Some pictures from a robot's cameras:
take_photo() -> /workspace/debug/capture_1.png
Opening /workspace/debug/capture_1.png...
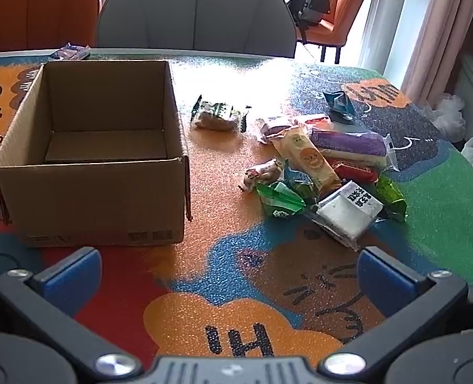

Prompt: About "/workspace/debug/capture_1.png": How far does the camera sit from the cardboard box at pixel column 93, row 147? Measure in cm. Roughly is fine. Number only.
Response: 43

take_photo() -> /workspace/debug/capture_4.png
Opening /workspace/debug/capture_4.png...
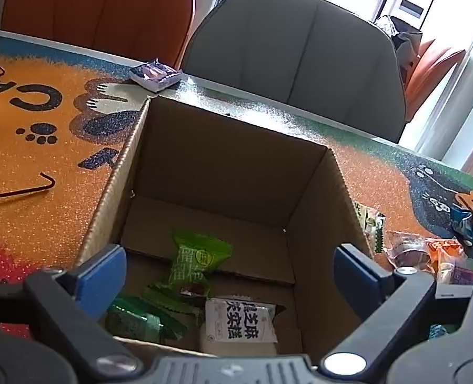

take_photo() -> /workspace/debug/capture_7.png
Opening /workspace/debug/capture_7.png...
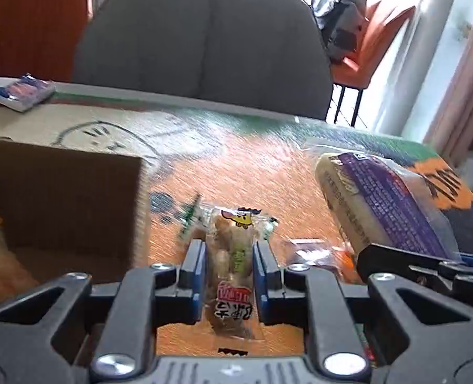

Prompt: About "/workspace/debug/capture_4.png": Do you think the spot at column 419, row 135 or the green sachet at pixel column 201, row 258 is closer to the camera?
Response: green sachet at pixel column 201, row 258

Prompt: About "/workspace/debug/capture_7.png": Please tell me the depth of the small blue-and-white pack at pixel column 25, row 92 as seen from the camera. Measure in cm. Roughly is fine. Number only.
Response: 43

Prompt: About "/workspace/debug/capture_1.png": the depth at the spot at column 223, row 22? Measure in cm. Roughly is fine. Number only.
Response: 86

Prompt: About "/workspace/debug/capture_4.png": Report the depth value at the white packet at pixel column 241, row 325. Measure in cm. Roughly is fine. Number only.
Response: 22

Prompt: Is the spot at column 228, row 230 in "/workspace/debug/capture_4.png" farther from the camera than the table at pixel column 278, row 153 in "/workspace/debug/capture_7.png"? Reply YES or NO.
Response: NO

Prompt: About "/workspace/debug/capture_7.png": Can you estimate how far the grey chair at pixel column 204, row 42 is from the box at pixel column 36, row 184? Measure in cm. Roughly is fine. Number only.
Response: 53

